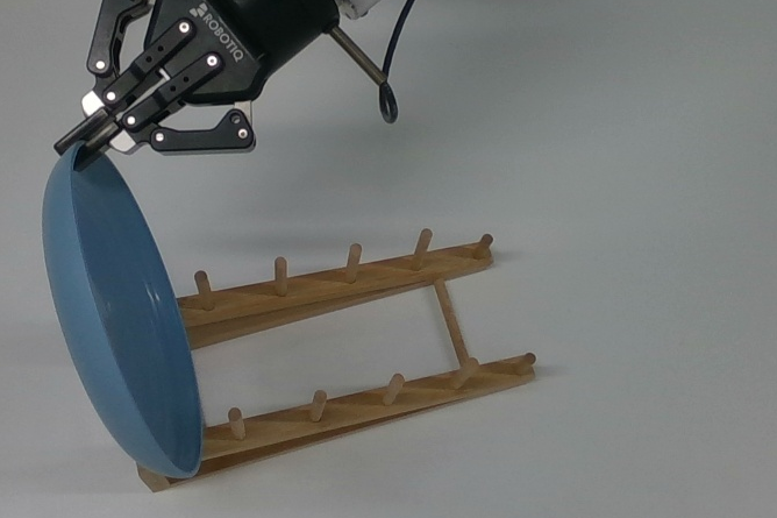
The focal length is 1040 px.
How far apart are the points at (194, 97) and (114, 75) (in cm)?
4.8
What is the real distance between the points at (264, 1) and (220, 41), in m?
0.04
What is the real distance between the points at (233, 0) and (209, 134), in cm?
7.7
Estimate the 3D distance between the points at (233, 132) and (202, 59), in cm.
4.4
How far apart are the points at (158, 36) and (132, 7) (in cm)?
2.5
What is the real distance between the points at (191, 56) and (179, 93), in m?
0.02
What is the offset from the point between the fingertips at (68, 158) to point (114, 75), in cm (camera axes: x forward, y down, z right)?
-0.1, -4.8, 2.7
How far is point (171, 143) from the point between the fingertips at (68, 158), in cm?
6.2
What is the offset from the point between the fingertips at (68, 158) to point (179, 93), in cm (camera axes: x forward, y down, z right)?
-1.2, -3.7, 6.6
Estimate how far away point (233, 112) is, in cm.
59.5
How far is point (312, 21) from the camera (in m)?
0.59
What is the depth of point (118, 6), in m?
0.59
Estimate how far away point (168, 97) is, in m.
0.58
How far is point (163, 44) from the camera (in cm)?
58.6
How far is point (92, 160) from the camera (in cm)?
58.8
